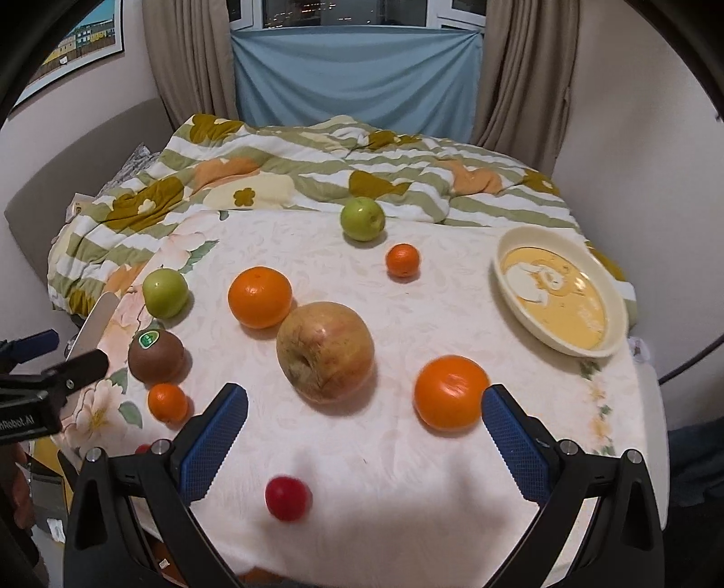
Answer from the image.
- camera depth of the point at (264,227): 13.7 inches
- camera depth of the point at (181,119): 41.2 inches
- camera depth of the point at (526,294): 10.8 inches
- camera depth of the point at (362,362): 7.1 inches
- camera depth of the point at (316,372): 6.9 inches
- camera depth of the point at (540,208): 28.5 inches
